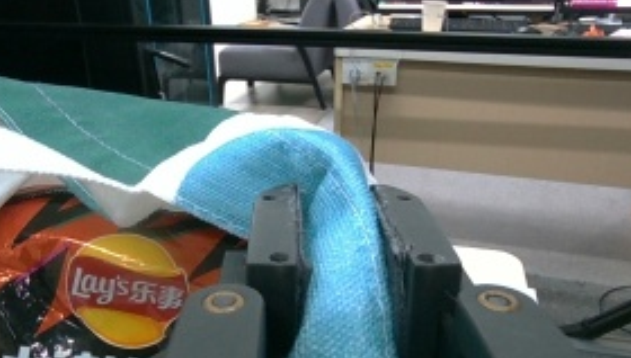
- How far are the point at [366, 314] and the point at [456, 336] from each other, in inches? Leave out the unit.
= 0.6
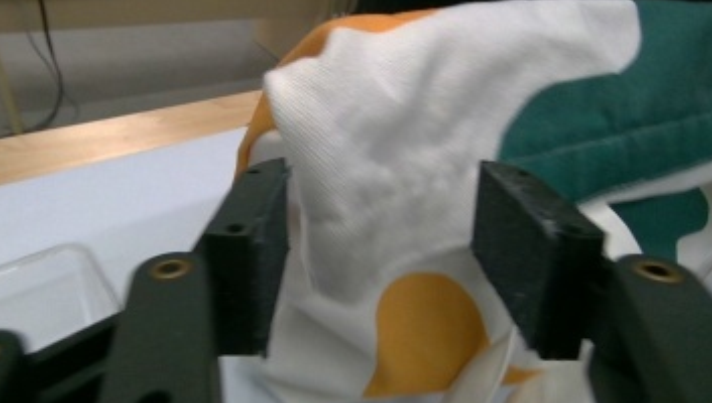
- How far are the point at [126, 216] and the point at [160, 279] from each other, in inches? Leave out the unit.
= 11.2
